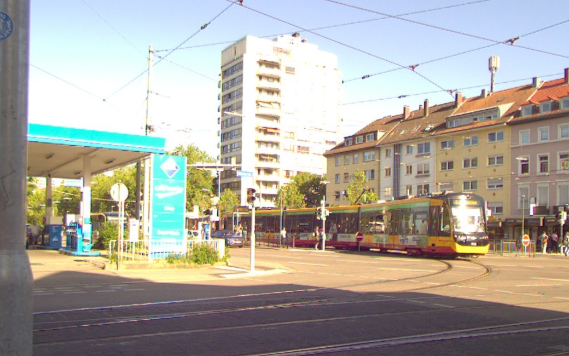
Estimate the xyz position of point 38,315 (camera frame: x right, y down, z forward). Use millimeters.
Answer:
(-3668, 1959, 7609)

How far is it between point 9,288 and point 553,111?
61.9 meters

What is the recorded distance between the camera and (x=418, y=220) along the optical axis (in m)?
31.0

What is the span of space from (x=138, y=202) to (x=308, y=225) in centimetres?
1698

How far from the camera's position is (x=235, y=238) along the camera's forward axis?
46.3m

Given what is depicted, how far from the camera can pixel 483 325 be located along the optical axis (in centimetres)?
790

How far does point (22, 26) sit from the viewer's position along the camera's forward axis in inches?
65.6

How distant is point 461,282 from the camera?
1415cm

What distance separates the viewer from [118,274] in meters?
15.0

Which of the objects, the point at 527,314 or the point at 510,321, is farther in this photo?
the point at 527,314

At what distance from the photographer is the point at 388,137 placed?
81.3 metres

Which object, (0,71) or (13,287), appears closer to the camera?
(0,71)

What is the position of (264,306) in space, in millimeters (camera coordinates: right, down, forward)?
(-349, 2092, 8970)

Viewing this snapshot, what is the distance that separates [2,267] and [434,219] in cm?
2172

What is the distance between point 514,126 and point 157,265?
57773 millimetres

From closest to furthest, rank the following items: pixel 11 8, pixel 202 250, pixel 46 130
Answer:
pixel 11 8, pixel 202 250, pixel 46 130

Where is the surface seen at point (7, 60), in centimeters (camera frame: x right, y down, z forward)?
(-83, -34, 158)

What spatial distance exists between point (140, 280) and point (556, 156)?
5844 centimetres

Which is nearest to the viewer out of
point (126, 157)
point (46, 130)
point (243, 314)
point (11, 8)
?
point (11, 8)

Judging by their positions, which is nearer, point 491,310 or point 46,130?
point 491,310

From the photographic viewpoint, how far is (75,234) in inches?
961

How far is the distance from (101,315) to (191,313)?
136 cm

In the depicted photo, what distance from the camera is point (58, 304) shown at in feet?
28.9
